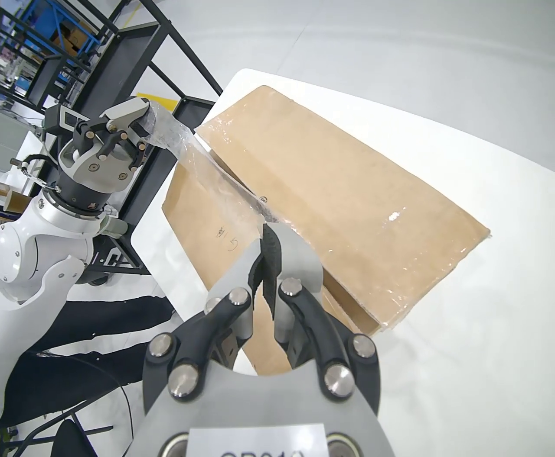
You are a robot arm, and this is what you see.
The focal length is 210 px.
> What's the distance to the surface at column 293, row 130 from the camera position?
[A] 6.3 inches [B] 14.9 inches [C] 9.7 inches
C
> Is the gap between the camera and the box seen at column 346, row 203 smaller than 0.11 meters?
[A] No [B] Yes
A
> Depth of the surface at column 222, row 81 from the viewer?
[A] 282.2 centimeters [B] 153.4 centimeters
B
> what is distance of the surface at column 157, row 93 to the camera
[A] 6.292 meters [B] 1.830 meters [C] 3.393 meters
B
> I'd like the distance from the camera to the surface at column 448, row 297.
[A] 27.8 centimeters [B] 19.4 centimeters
A
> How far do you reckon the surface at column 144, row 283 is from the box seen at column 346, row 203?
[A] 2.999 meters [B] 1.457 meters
B
